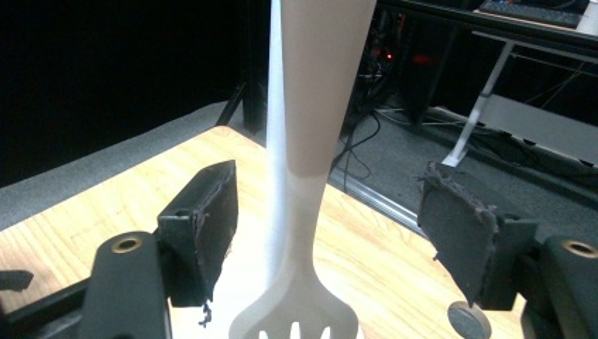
Do you think point (471,102) or point (35,141) is closer to the camera?
=> point (35,141)
How far would I have to move to get from point (557,230) to point (35,141) in a straight line, in feet? Digits only.
=> 7.0
point (189,143) or point (137,86) nearer to camera
=> point (189,143)
What distance separates point (413,307) from the camera, in feet? Digits only.
=> 1.2
What is the distance between the camera and point (557,230), in feet? Digits only.
=> 4.1
